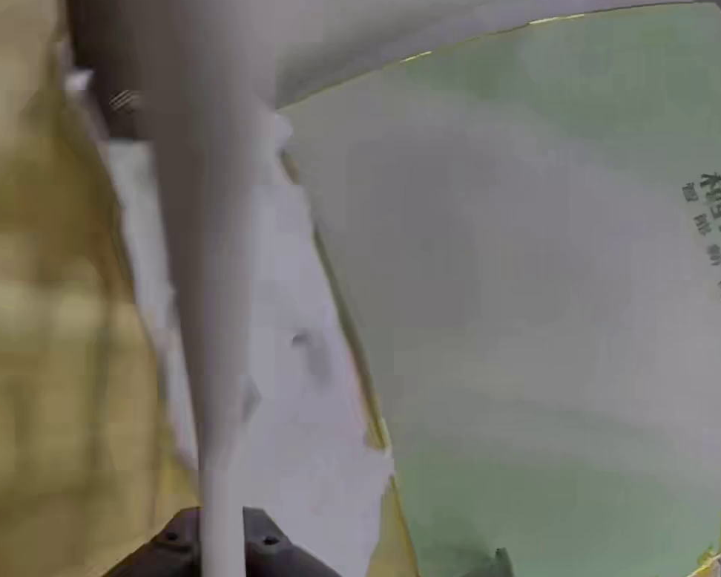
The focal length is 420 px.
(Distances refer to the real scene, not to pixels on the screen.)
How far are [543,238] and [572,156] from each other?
0.179 metres

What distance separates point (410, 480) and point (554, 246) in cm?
45.9

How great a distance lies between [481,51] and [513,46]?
0.077 m

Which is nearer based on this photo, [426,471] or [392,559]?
[392,559]

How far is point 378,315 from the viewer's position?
0.706m

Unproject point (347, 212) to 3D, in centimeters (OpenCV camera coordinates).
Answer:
(-1.9, -13.3, 74.0)

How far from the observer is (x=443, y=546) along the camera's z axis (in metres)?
0.628

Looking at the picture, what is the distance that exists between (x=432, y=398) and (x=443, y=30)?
714 millimetres

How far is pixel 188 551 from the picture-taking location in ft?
0.235

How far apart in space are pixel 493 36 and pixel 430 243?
0.482 m

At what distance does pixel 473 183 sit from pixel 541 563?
0.663 m

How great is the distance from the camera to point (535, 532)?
0.624 meters

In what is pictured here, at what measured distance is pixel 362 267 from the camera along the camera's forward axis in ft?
2.367

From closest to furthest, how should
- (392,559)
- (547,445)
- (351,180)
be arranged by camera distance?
(392,559)
(547,445)
(351,180)

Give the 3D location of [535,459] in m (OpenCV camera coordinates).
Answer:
(0.308, 0.268, 0.648)

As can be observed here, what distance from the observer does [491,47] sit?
775 mm

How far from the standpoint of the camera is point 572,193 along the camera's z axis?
71.9cm

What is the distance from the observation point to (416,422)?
672mm

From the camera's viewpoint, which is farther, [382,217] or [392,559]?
[382,217]

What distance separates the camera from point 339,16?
0.689 metres

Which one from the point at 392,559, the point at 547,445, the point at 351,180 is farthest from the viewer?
the point at 351,180

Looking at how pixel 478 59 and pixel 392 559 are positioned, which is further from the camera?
pixel 478 59

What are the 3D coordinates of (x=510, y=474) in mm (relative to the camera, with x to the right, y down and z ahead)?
(267, 293, 646)
